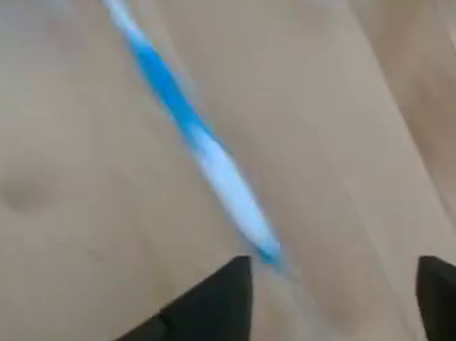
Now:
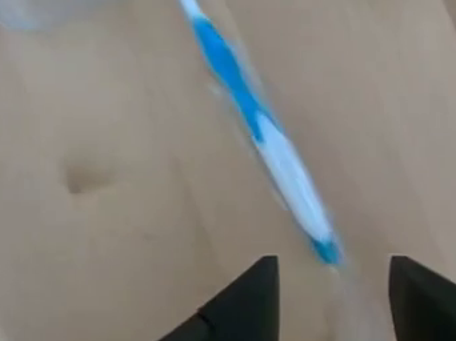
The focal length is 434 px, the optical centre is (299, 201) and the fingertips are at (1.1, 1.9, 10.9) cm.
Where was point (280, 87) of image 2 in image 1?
[218, 104]
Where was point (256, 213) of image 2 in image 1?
[201, 225]
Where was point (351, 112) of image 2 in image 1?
[286, 128]
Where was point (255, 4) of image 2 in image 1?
[193, 29]
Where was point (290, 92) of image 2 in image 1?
[229, 110]
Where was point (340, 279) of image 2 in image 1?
[285, 283]
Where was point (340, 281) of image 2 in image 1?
[285, 286]
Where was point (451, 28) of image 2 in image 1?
[370, 53]
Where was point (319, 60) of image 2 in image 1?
[254, 80]
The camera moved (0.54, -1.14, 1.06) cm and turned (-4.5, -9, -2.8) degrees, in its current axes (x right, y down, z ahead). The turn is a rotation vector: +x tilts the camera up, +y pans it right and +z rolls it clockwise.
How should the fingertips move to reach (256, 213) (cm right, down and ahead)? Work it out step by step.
Match in image 1: (201, 225)
Lens distortion: small
With the camera's turn undone = (201, 225) rotated by (4.5, 9, 2.8) degrees = (271, 188)
Disparity in y = 188 - 213 = -25 px
Pixels from centre = 188 - 201 = -13 px
Depth = (focal length · move down - pixels from centre · move ahead) / disparity = (434 · (-1.14) - (-13) · 1.06) / (-25) = (-494.76 - (-13.78)) / (-25) = -480.98 / (-25) = 19.2 cm
Right of the camera = (x - centre x) · depth / focal length = (256 - 299) · 19.2 / 434 = -1.9 cm
Down from the camera = (y - centre y) · depth / focal length = (213 - 201) · 19.2 / 434 = 0.5 cm
From the fingertips = (right, down, depth) - fingertips = (-1.9, 0.5, 19.2) - (1.1, 1.9, 10.9) = (-3.0, -1.4, 8.3) cm
Is that point where the fingertips would close? no
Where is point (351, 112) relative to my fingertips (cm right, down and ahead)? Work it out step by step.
Match in image 1: (286, 128)
Lens distortion: small
With the camera's turn undone = (286, 128) rotated by (4.5, 9, 2.8) degrees = (359, 93)
Disparity in y = 93 - 112 = -19 px
Pixels from centre = 93 - 201 = -108 px
Depth = (focal length · move down - pixels from centre · move ahead) / disparity = (434 · (-1.14) - (-108) · 1.06) / (-19) = (-494.76 - (-114.48)) / (-19) = -380.28 / (-19) = 20.0 cm
Right of the camera = (x - centre x) · depth / focal length = (351 - 299) · 20.0 / 434 = 2.4 cm
Down from the camera = (y - centre y) · depth / focal length = (112 - 201) · 20.0 / 434 = -4.1 cm
From the fingertips = (right, down, depth) - fingertips = (2.4, -4.1, 20.0) - (1.1, 1.9, 10.9) = (1.3, -6.0, 9.1) cm
Is that point where the fingertips would close? no
